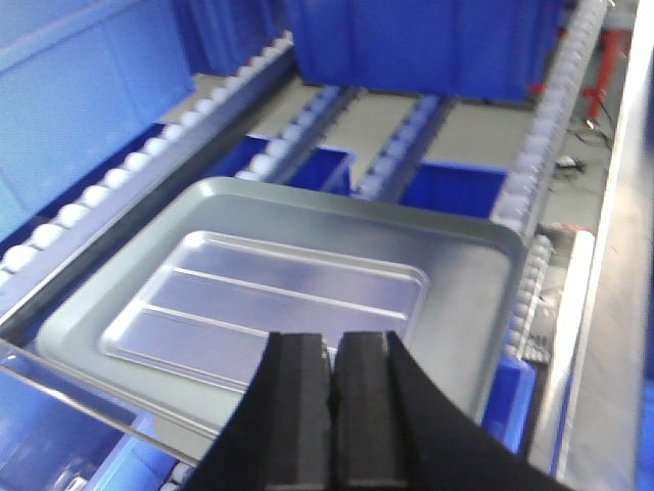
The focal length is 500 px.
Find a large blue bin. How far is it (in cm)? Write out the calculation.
Pixel: (471, 48)
Edges: (296, 50), (542, 50)
Span in the image = 542 - 296 = 246 px
Real span ≈ 34.0 cm
Distance from the camera = focal length * real span / span in the image = 500 * 34.0 / 246 = 69.1 cm
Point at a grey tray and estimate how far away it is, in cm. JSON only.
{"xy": [468, 260], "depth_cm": 43.9}
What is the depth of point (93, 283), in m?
0.45
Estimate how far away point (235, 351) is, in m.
0.39
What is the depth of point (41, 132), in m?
0.53
